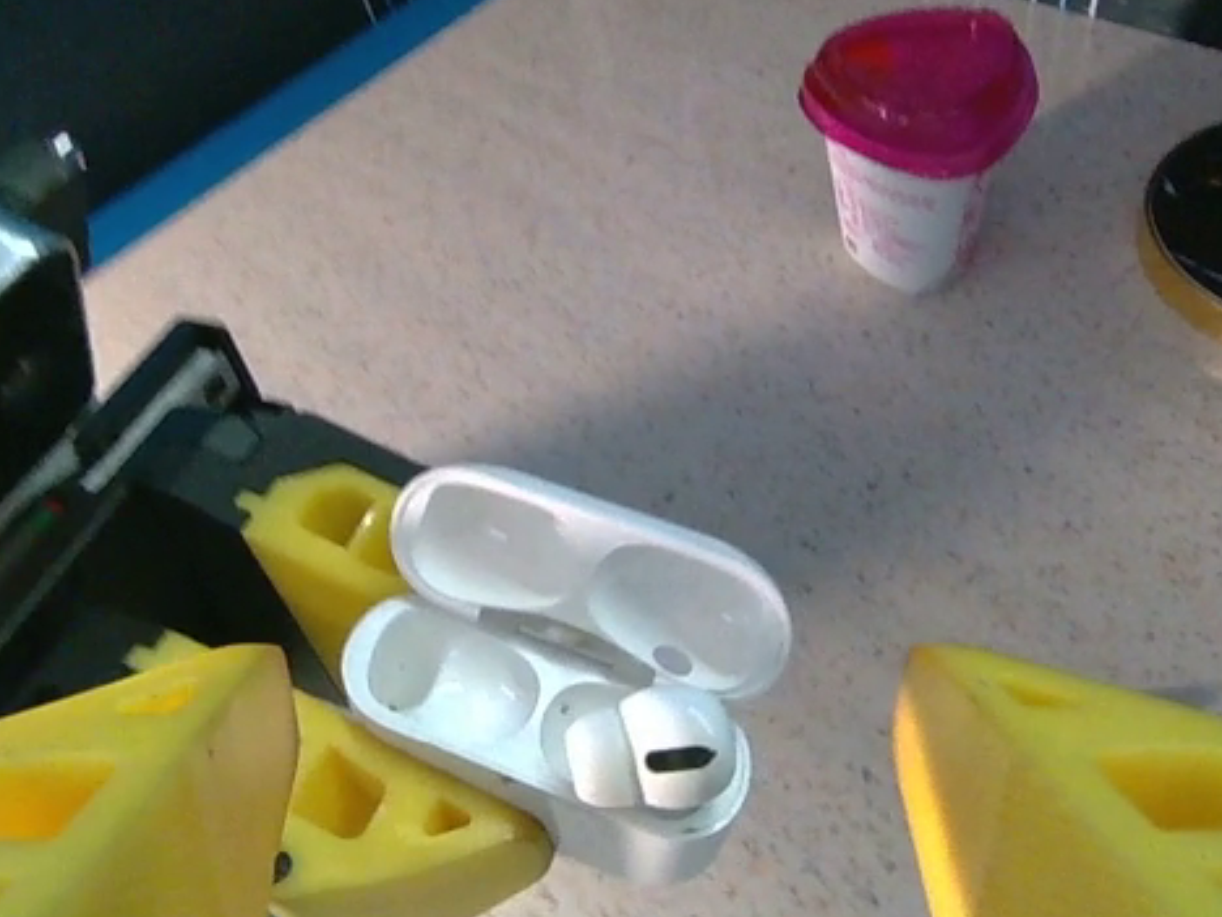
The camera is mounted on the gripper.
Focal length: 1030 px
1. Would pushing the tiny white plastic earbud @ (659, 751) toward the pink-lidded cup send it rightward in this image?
Yes.
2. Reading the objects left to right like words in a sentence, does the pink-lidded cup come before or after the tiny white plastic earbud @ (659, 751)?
After.
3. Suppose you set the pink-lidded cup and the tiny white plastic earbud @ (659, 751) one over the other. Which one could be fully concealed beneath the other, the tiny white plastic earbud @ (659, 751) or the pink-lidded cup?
The tiny white plastic earbud.
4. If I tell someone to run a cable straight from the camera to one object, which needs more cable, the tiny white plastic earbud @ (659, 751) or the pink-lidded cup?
The pink-lidded cup.
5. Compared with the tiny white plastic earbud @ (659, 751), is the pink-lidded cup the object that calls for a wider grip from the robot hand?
Yes.
